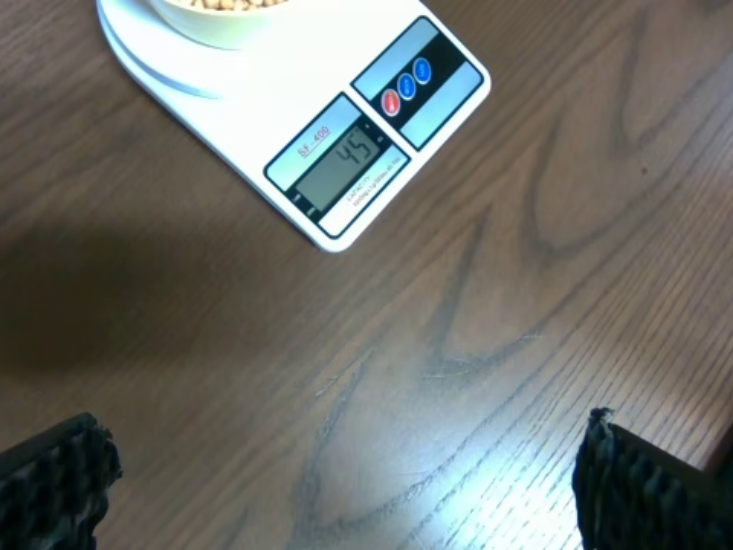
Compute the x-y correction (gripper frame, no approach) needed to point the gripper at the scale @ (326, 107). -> 13 mm to the left; 34 mm up.
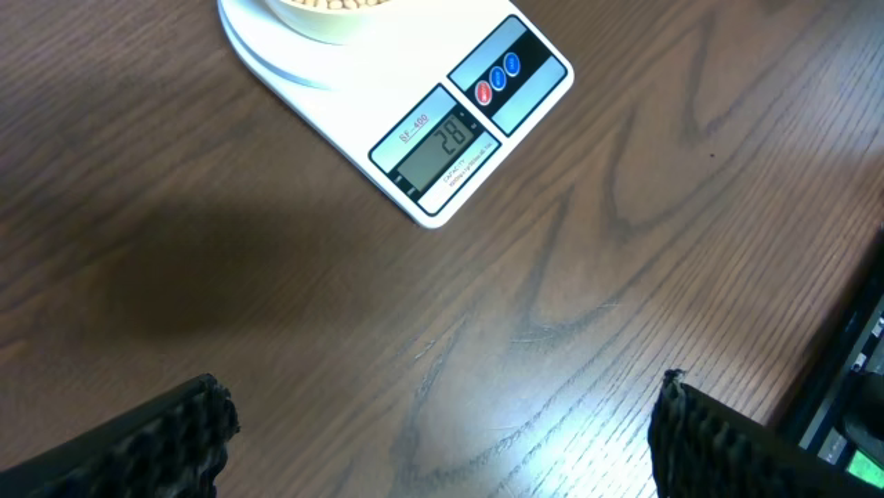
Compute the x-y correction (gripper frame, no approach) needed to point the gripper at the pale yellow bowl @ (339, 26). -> 56 mm to the left; 74 mm up.
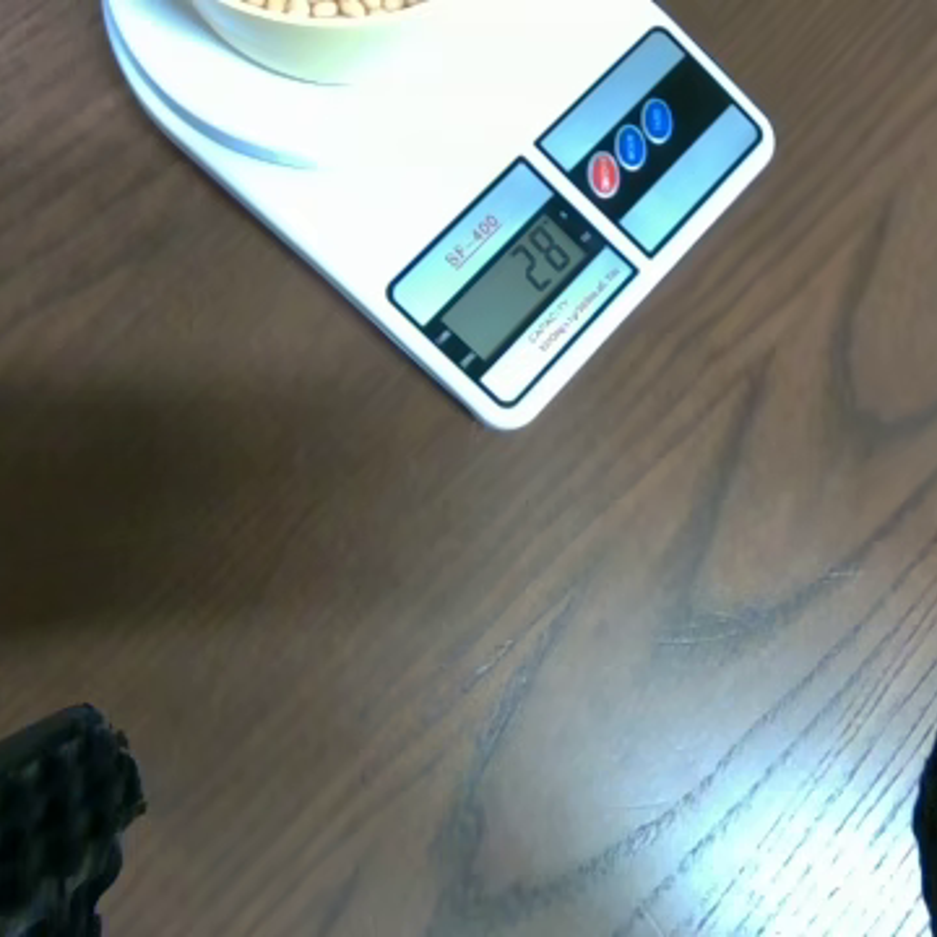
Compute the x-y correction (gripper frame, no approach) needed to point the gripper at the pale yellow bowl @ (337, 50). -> 54 mm to the left; 74 mm up.
